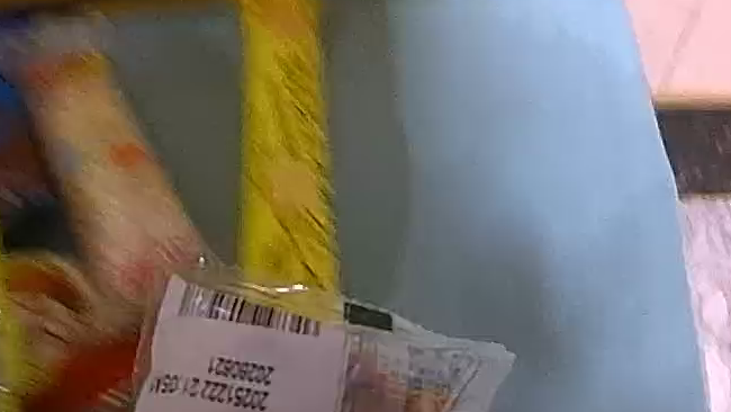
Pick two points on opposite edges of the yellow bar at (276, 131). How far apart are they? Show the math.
True size ≈ 2.5 cm
Edge pixels: (239, 132), (326, 130)
Size in the image = √((326 - 239)² + (132 - 130)²) = 87 px
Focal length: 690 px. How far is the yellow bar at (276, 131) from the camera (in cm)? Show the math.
Depth = focal length × true size / size in the image = 690 × 2.5 / 87 = 19.8 cm
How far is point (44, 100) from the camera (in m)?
0.20
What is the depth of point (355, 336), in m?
0.12
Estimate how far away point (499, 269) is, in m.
0.18
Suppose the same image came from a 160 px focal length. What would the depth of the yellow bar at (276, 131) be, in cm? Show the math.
Depth = focal length × true size / size in the image = 160 × 2.5 / 87 = 4.6 cm
